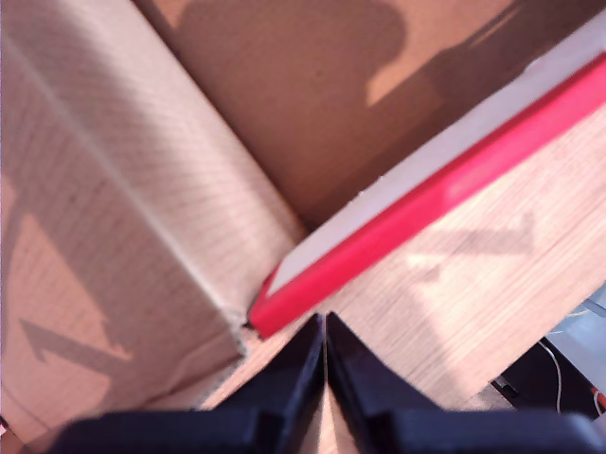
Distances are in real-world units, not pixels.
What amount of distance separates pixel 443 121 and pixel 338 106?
0.152 ft

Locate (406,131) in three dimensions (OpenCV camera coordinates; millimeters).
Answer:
(41, -46, 190)

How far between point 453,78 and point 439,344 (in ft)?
0.399

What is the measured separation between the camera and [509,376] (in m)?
0.895

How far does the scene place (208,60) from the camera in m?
0.191

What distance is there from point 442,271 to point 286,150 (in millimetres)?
92

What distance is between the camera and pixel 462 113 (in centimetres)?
18.6

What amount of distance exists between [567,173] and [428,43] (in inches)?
3.28

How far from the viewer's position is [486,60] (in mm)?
182

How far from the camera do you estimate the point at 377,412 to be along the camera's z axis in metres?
0.075

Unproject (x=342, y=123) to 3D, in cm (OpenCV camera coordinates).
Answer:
(1.3, -5.0, 19.1)

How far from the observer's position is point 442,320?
20.4 centimetres

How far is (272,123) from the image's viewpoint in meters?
0.194

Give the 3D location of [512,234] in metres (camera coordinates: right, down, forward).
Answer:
(0.090, -0.001, 0.195)

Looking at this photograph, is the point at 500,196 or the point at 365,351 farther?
the point at 500,196

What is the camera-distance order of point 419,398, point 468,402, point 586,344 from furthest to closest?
1. point 586,344
2. point 468,402
3. point 419,398

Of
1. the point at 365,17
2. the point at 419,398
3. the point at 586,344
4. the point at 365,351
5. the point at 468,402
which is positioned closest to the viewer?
the point at 419,398

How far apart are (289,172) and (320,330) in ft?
0.322

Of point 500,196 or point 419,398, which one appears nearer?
point 419,398

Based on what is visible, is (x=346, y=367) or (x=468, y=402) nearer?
(x=346, y=367)

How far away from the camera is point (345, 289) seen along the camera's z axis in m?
0.206

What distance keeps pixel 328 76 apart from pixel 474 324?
133mm

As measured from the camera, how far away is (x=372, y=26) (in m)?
0.183
